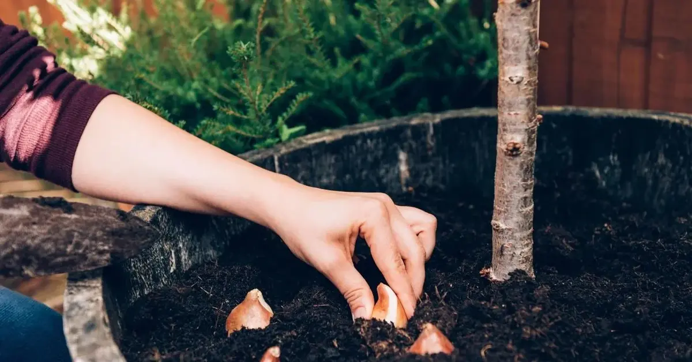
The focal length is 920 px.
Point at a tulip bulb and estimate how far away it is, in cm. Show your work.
Location: (249, 313)
Edge pixels: (225, 330), (266, 302)
Span in pixels = √((266 − 225)² + (330 − 302)²) = 50 px
Actual span ≈ 4.7 cm
Depth = focal length × actual span ÷ span in pixels = 920 × 4.7 ÷ 50 = 86.5 cm
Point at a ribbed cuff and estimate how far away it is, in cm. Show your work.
Location: (70, 131)
Edge pixels: (52, 181), (90, 85)
Span in pixels = √((90 − 52)² + (181 − 85)²) = 103 px
Actual span ≈ 10.9 cm
Depth = focal length × actual span ÷ span in pixels = 920 × 10.9 ÷ 103 = 97.4 cm
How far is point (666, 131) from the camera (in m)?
1.038
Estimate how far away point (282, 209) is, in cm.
90.7
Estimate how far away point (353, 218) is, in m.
0.893
